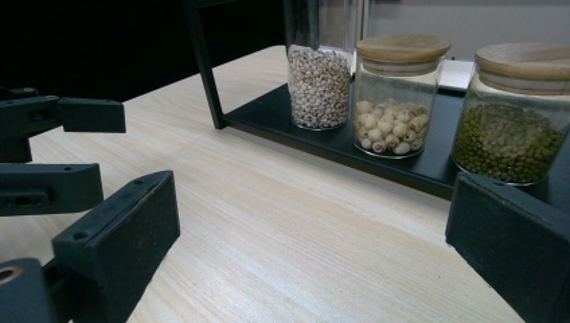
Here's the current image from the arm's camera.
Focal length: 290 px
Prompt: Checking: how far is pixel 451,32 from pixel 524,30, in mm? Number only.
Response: 288

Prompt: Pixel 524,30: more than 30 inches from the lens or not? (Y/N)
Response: Y

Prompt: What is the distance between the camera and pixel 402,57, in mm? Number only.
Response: 161

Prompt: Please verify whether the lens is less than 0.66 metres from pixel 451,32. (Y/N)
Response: N

